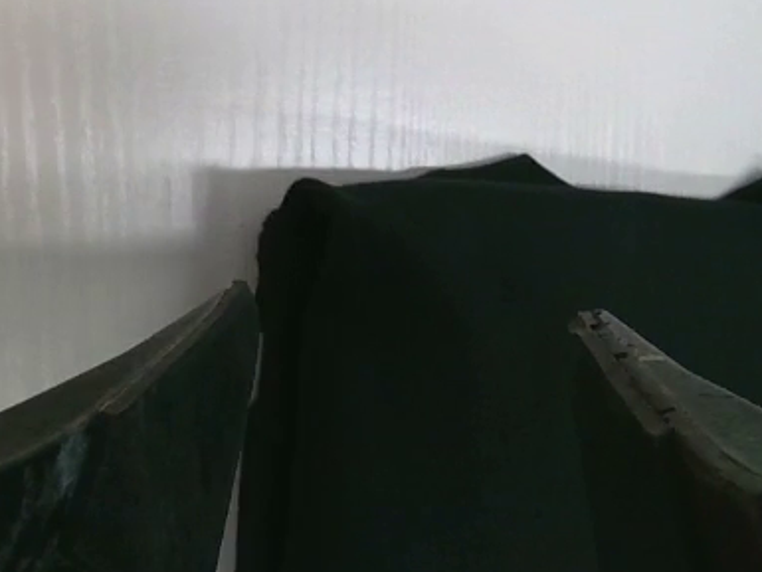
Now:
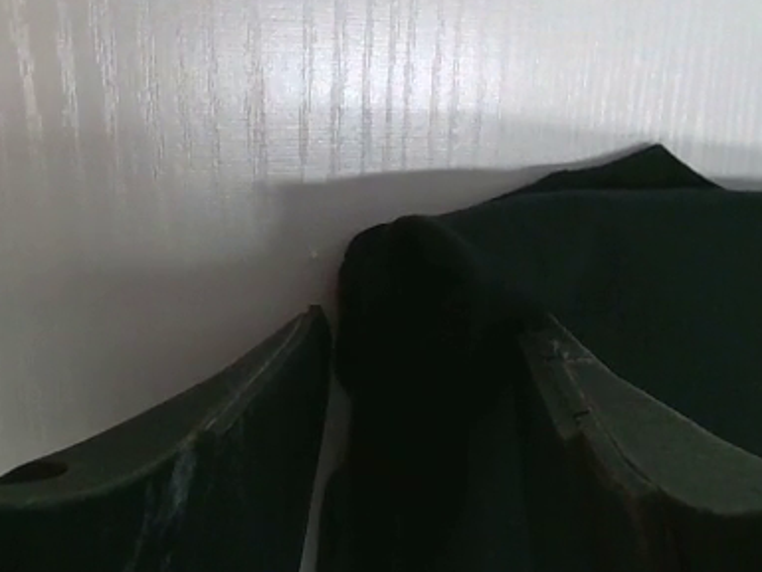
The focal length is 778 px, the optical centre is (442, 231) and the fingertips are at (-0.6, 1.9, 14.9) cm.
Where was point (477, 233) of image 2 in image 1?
[379, 209]
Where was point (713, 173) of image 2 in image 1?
[577, 179]
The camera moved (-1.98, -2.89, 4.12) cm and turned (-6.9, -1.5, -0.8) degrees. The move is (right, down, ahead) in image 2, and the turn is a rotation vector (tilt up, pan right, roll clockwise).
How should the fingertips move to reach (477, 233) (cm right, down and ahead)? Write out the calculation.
Same point in image 1: (379, 209)
Lens distortion: small
Without the rotation = (379, 209) rotated by (6.9, 1.5, 0.8) degrees = (400, 114)
Parallax in y = 114 - 233 = -119 px
Pixels from centre = 114 - 231 = -117 px
Depth = (focal length * move down - pixels from centre * move ahead) / parallax = (778 * (-2.89) - (-117) * 4.12) / (-119) = (-2248.42 - (-482.04)) / (-119) = -1766.38 / (-119) = 14.8 cm
Right of the camera = (x - centre x) * depth / focal length = (477 - 442) * 14.8 / 778 = 0.7 cm
Down from the camera = (y - centre y) * depth / focal length = (233 - 231) * 14.8 / 778 = 0.0 cm
Offset = (right, down, depth) - fingertips = (0.7, 0.0, 14.8) - (-0.6, 1.9, 14.9) = (1.3, -1.9, -0.1) cm
Would the fingertips close on that exact spot? maybe
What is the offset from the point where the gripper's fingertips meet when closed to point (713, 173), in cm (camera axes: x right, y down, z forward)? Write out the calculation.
Same point in image 1: (577, 179)
Lens distortion: small
Without the rotation = (577, 179) rotated by (6.9, 1.5, 0.8) degrees = (602, 85)
Parallax in x = 602 - 713 = -111 px
Pixels from centre = 602 - 442 = 160 px
Depth = (focal length * move right - pixels from centre * move ahead) / parallax = (778 * (-1.98) - 160 * 4.12) / (-111) = (-1540.44 - 659.2) / (-111) = -2199.64 / (-111) = 19.8 cm
Right of the camera = (x - centre x) * depth / focal length = (713 - 442) * 19.8 / 778 = 6.9 cm
Down from the camera = (y - centre y) * depth / focal length = (173 - 231) * 19.8 / 778 = -1.5 cm
Offset = (right, down, depth) - fingertips = (6.9, -1.5, 19.8) - (-0.6, 1.9, 14.9) = (7.5, -3.4, 4.9) cm
Would the fingertips close on that exact spot? no
